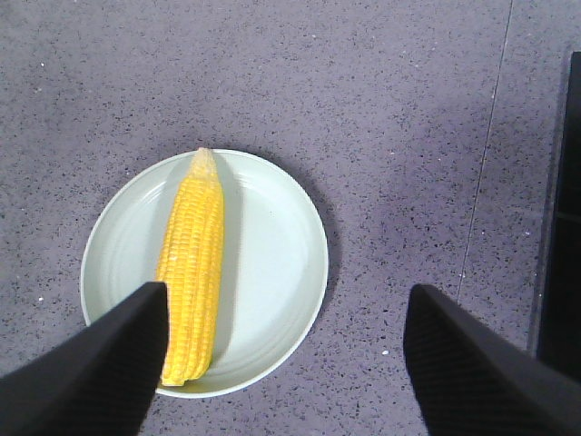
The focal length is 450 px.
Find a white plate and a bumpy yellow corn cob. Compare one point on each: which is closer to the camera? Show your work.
White plate: at (275, 267), depth ≈ 36.4 cm
Bumpy yellow corn cob: at (191, 259), depth ≈ 32.8 cm
Compare the depths: 32.8 < 36.4
Closer to the camera: bumpy yellow corn cob
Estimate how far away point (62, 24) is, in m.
0.51
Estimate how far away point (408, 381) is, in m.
0.33
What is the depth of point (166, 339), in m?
0.12
